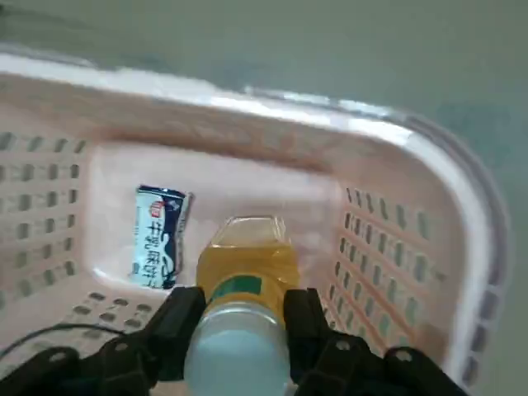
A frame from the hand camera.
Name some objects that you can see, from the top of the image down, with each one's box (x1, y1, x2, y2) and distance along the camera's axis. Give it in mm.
1. pink plastic basket: [0, 54, 508, 387]; 181 mm
2. blue white snack package: [131, 186, 193, 289]; 280 mm

